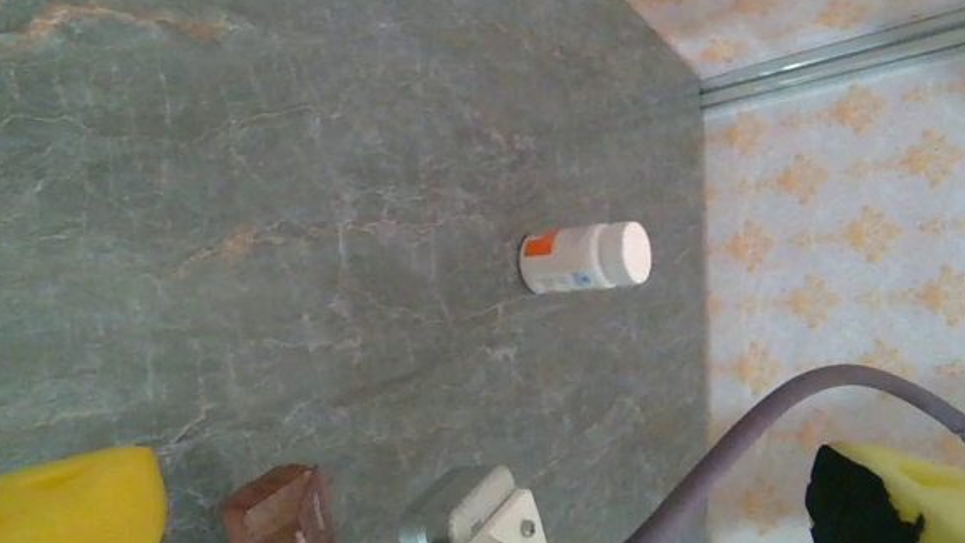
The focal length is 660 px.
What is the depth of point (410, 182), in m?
0.39
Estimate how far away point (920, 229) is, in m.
0.65
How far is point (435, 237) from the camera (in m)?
0.40
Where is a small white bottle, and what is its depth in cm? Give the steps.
Position in the image: (599, 255)
Edge pixels: (519, 262), (650, 252)
Apparent span = √((650 - 519)² + (262 - 252)²) = 131 px
Physical span ≈ 8.9 cm
Depth = focal length · physical span / apparent span = 660 · 8.9 / 131 = 44.8 cm
